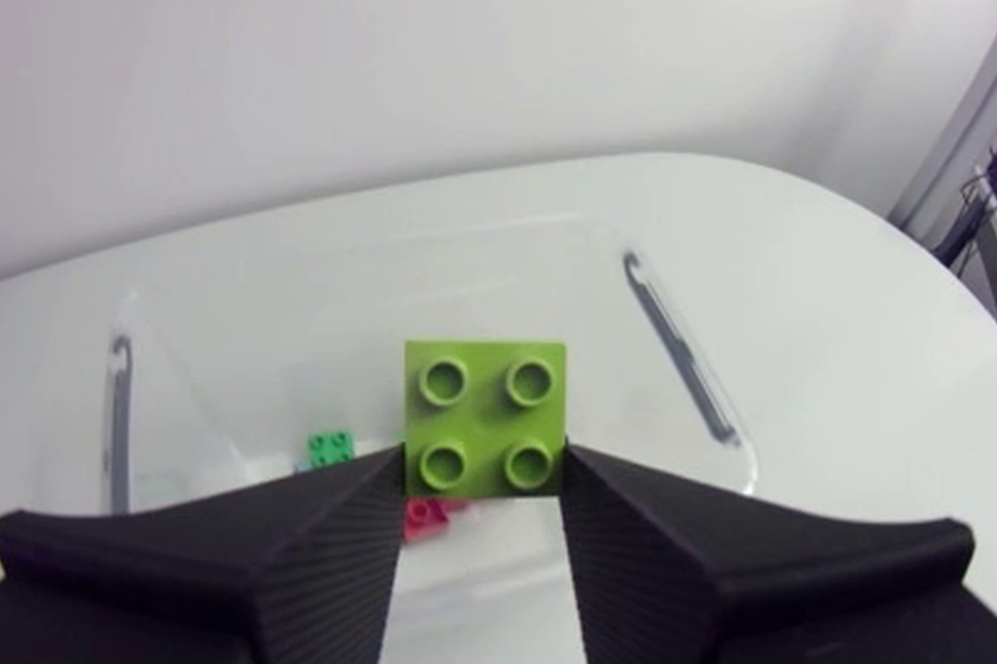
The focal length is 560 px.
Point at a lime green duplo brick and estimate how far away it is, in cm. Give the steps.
Location: (487, 386)
Opposite edges: (405, 419), (563, 419)
Span in pixels = 563 - 405 = 158 px
Physical span ≈ 2.9 cm
Distance from the camera = focal length × physical span / span in pixels = 560 × 2.9 / 158 = 10.3 cm
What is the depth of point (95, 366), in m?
0.40
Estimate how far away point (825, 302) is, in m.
0.55
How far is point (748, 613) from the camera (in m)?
0.04
